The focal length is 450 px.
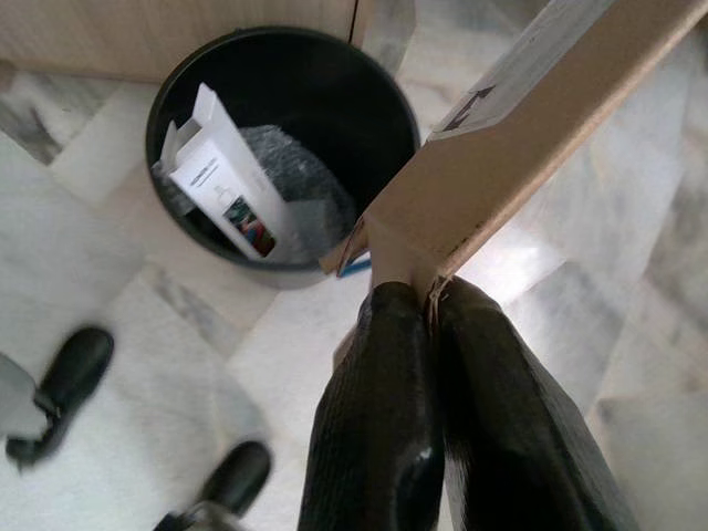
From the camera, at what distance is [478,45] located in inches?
34.04

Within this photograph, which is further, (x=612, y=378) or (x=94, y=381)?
(x=612, y=378)

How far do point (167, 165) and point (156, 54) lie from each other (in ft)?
0.854

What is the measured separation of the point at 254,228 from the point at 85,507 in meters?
0.454

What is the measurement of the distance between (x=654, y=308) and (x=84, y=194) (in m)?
1.005

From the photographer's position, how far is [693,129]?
0.891 m

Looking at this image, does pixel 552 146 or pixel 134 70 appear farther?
pixel 134 70

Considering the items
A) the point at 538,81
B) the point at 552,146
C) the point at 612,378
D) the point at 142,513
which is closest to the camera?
the point at 552,146

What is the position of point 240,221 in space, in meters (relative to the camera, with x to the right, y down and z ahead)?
(-0.145, -0.053, 0.582)

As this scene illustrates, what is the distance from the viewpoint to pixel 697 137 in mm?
890

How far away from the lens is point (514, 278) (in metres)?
0.778

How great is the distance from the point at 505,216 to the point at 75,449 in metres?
0.748

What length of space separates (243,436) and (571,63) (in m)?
0.682

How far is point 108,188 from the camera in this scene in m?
0.721

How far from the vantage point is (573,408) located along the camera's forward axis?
62 millimetres

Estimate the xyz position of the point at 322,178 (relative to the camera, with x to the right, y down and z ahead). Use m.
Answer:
(-0.047, -0.132, 0.709)

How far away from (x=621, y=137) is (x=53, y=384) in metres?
1.055

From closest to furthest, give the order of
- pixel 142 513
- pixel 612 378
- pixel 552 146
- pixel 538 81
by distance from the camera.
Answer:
pixel 552 146 → pixel 538 81 → pixel 142 513 → pixel 612 378

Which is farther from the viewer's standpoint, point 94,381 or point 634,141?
point 634,141

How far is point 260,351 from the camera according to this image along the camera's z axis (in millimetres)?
692

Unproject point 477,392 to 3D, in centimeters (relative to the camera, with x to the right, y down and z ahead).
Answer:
(1.7, 1.8, 6.1)

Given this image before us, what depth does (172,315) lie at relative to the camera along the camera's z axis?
0.688 m

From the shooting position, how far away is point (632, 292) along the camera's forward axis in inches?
31.85
